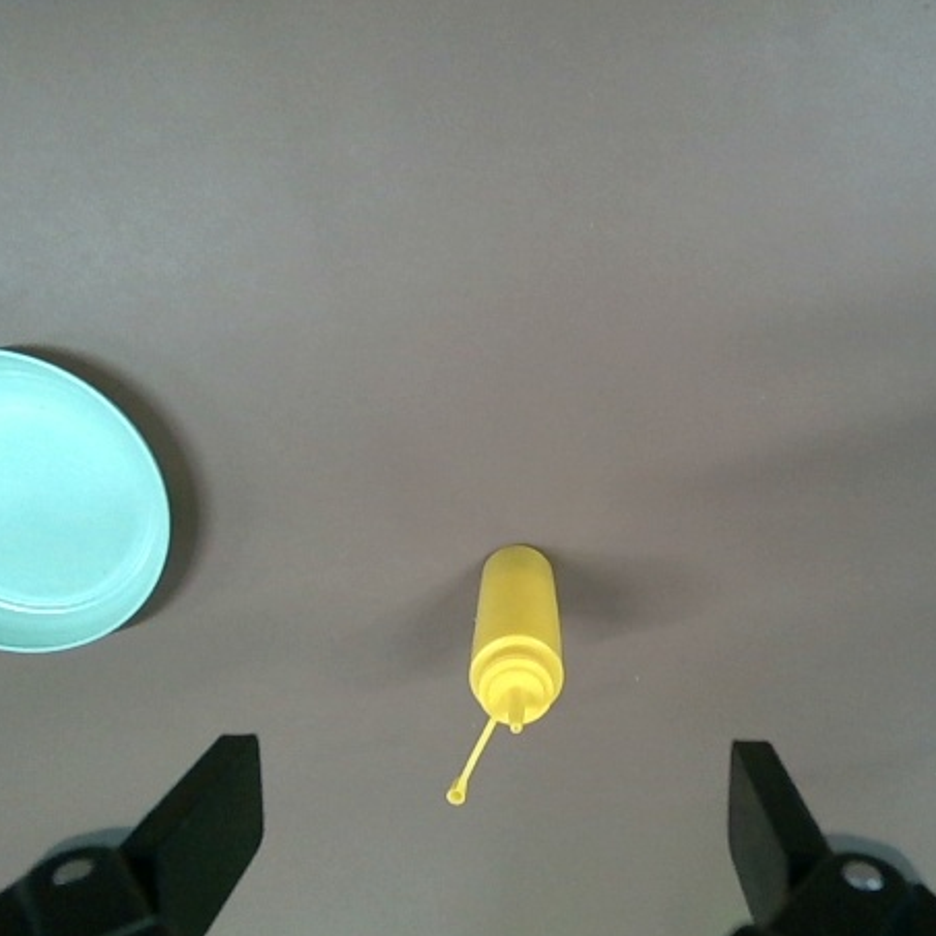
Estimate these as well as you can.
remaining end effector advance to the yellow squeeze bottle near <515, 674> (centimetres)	22.2
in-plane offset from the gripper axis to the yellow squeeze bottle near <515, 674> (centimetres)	0.6 to the left, 6.9 down
